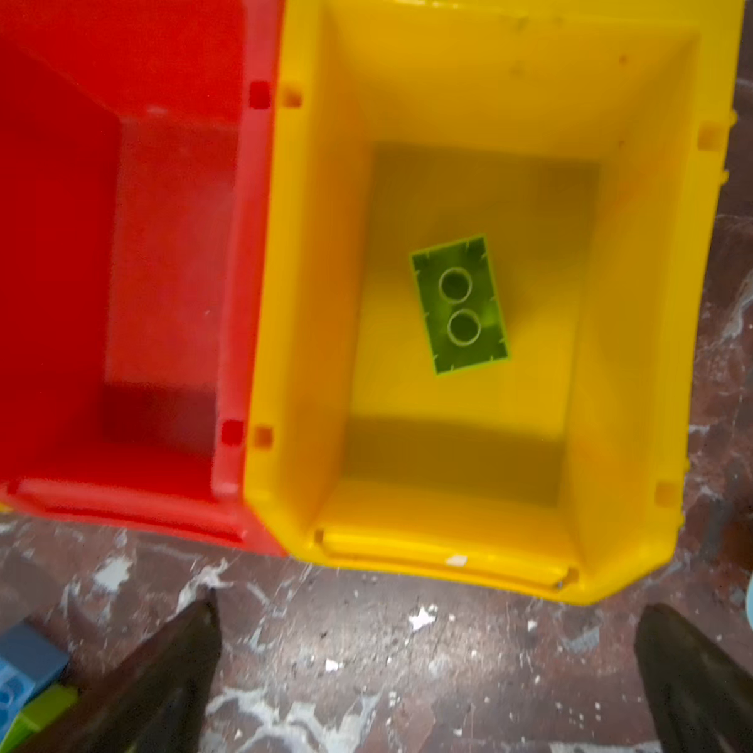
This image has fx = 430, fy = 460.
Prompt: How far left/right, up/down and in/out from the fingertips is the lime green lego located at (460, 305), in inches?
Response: 1 right / 1 up / 4 forward

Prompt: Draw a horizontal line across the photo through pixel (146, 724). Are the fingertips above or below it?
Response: above

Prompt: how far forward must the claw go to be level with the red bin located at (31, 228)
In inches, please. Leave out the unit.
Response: 5

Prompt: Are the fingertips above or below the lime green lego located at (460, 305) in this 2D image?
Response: below

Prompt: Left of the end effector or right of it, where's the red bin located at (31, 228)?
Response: left

